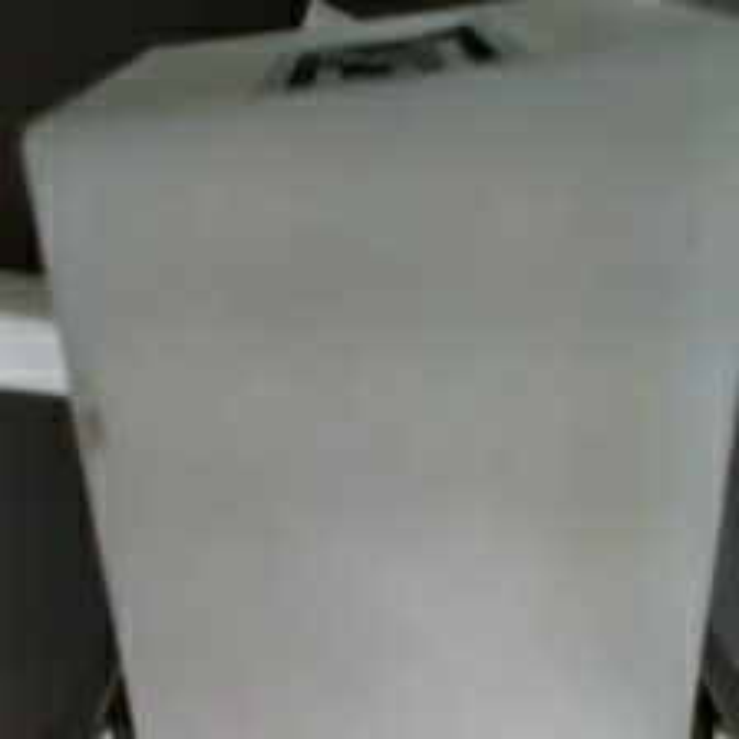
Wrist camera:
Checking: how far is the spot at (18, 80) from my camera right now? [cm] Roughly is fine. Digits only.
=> 23
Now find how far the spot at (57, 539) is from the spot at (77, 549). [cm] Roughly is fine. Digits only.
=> 1
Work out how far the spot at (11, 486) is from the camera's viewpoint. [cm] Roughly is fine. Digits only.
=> 27
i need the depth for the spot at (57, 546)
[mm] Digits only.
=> 279
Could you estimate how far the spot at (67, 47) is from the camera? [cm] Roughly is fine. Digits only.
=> 23
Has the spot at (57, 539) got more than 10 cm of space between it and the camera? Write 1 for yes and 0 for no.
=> 1
